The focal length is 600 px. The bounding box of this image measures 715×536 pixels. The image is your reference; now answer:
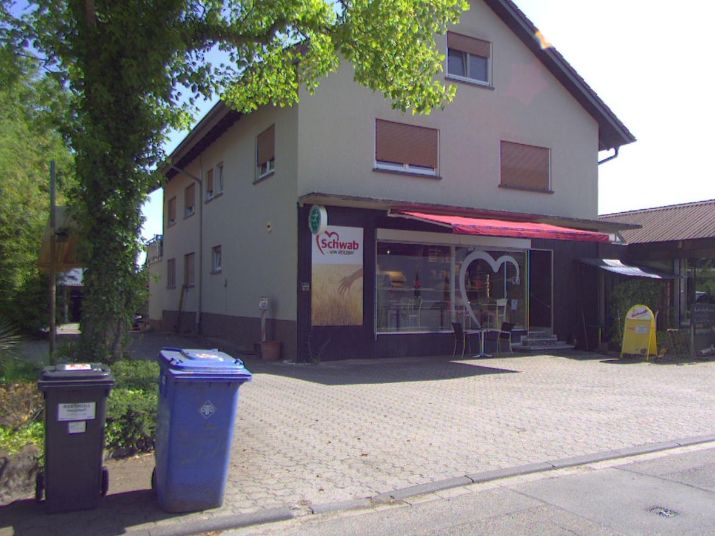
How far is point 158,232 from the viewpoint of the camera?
1127 inches

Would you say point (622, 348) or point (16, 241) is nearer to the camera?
point (622, 348)

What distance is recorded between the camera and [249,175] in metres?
16.6

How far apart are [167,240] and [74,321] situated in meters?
20.4

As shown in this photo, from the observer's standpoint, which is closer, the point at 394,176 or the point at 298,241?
the point at 298,241

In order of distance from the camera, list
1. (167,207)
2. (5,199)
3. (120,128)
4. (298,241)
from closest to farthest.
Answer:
1. (120,128)
2. (298,241)
3. (5,199)
4. (167,207)

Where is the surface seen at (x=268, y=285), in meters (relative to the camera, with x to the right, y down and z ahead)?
(-2.23, 0.42, 15.03)

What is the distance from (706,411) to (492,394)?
296 cm

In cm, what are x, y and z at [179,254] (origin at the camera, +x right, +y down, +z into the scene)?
(-728, -51, 2434)

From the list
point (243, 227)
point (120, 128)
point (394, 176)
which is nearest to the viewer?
point (120, 128)

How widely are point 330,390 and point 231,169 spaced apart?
10361 millimetres

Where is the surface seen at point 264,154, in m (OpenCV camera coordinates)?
(-2.43, -2.83, 15.72)

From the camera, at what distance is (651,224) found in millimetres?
19782

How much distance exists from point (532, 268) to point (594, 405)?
31.8ft

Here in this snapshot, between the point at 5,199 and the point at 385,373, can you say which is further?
the point at 5,199

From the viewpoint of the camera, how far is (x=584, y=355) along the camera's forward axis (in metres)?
15.1

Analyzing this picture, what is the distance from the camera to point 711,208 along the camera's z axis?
18758 mm

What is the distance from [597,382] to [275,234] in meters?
7.94

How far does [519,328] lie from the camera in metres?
16.8

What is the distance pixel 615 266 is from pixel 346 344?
810 centimetres

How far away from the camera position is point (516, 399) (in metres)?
9.14

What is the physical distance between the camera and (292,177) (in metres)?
13.8

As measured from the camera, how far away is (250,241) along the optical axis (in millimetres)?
16372
